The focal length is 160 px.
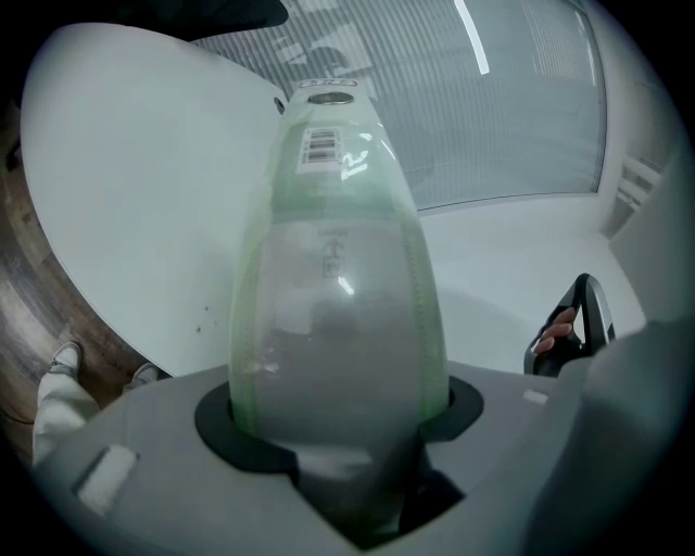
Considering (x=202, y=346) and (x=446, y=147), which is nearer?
(x=202, y=346)

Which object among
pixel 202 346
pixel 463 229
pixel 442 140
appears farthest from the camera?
pixel 463 229

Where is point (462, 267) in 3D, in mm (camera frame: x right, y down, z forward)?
(472, -36, 576)

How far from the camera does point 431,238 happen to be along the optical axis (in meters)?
0.664

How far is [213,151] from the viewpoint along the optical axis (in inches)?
6.60

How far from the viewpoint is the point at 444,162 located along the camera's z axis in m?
0.460

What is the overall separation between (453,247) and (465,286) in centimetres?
18.2

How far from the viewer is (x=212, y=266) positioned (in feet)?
0.474

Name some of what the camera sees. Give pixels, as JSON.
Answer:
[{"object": "table", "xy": [130, 197]}]

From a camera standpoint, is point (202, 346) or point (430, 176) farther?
point (430, 176)

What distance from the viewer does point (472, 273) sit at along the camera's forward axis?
552 millimetres

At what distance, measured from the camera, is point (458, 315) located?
0.495m

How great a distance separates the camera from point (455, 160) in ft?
1.467

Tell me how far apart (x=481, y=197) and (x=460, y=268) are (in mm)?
316

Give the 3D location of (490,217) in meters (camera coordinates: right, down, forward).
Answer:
(0.638, -0.258, 0.556)

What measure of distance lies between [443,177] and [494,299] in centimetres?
49.1

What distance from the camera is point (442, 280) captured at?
581mm

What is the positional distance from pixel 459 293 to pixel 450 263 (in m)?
0.134
